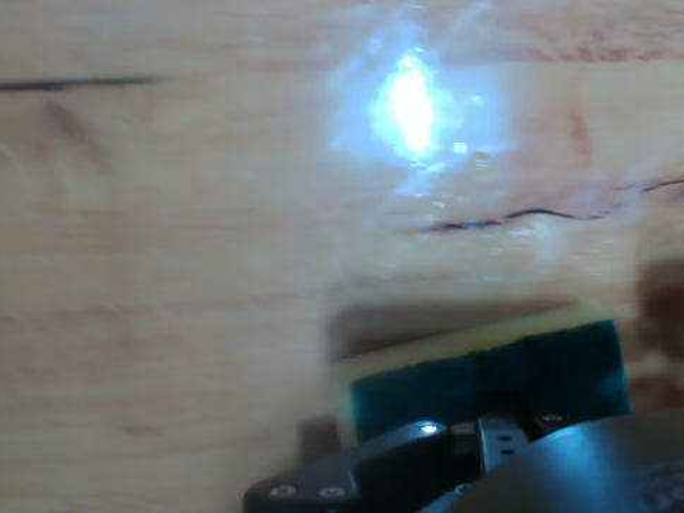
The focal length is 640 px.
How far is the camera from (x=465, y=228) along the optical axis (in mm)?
230

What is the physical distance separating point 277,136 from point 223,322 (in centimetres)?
7.0

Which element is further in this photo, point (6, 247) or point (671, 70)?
point (6, 247)

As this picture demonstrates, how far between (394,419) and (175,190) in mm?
113

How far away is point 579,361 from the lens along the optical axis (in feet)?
0.641

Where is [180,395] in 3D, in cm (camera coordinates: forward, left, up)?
(24.2, 5.9, -5.1)

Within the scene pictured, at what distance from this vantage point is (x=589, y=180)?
0.226m

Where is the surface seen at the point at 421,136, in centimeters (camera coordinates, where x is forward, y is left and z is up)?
(22.9, -2.8, 4.3)

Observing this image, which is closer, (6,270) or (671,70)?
(671,70)

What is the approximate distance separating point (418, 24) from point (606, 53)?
0.221 feet

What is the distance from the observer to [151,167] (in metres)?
0.237

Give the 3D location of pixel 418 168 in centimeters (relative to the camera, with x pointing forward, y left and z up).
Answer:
(23.0, -2.7, 3.2)

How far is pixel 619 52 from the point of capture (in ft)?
0.730

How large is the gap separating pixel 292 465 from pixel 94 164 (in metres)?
0.130

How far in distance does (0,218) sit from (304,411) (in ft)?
0.422

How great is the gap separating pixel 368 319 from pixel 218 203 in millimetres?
68

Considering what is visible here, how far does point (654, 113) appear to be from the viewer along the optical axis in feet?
0.732

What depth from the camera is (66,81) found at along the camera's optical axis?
0.237 metres

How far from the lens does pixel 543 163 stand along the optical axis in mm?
227

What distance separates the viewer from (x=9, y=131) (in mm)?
240
